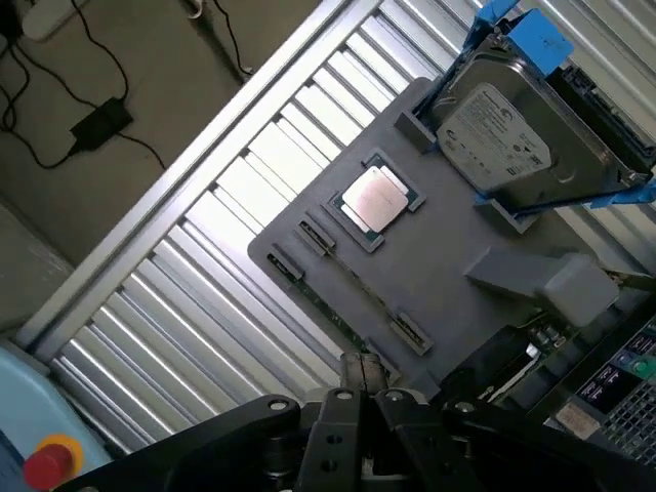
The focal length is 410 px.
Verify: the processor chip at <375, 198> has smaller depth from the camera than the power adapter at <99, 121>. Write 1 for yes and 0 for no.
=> 1
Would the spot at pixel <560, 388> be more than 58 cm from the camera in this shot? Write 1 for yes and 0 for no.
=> 0
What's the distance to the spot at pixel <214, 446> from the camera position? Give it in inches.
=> 3.4 in
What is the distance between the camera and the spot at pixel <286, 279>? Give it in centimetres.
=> 31.7 cm
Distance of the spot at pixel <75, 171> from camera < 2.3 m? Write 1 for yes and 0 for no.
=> 1
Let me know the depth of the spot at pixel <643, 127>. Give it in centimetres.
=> 33.8 cm
